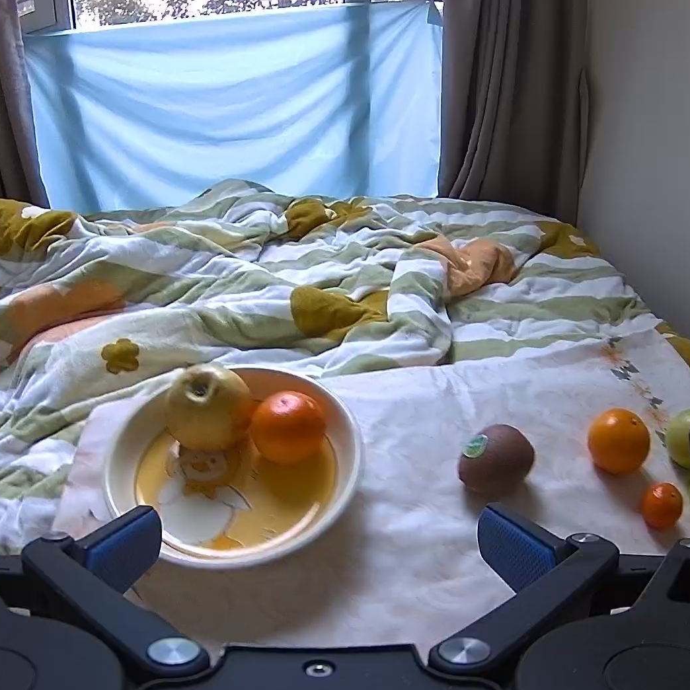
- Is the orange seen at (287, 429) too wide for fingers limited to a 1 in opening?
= yes
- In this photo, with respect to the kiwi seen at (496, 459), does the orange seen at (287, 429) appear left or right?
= left
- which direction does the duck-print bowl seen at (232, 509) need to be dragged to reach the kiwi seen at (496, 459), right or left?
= right
